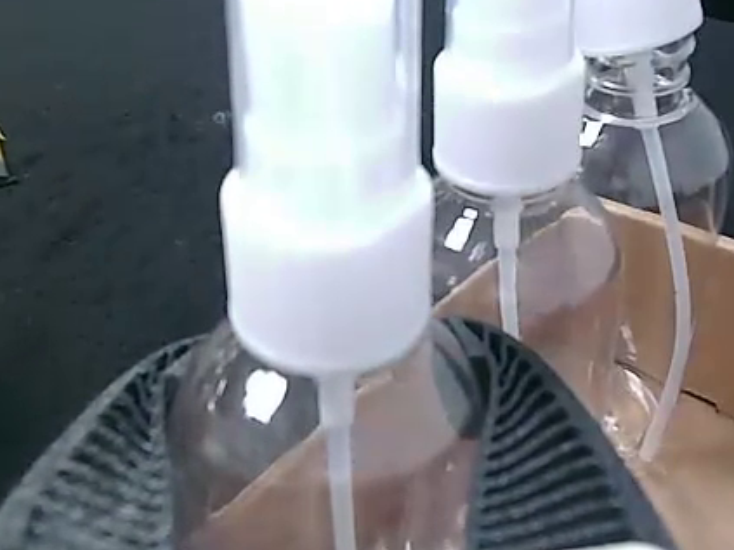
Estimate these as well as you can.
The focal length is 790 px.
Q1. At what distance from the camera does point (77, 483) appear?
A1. 93 millimetres from the camera.

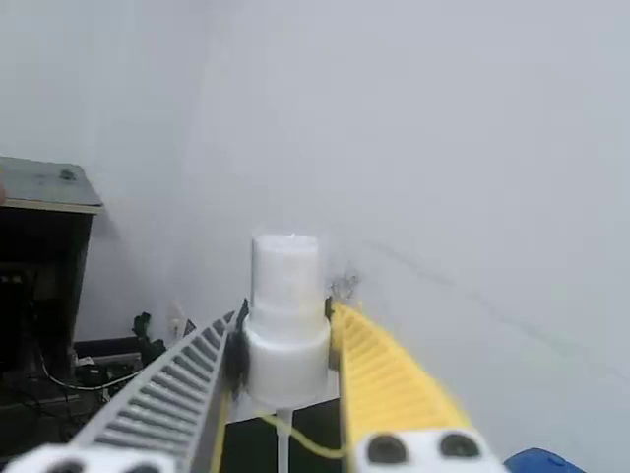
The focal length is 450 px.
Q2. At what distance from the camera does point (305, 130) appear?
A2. 1218 millimetres from the camera.

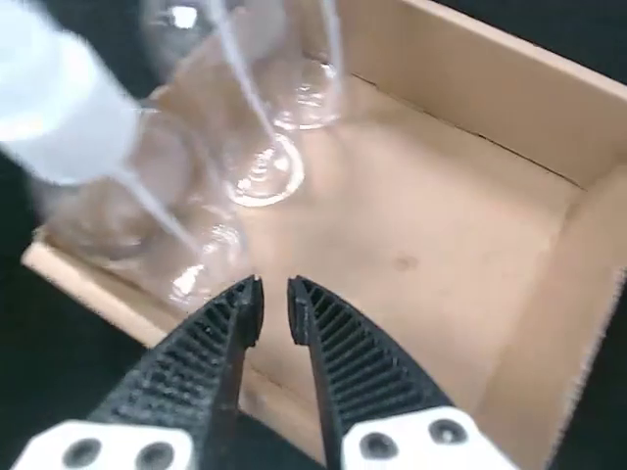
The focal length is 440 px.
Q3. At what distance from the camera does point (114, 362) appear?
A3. 175 millimetres from the camera.

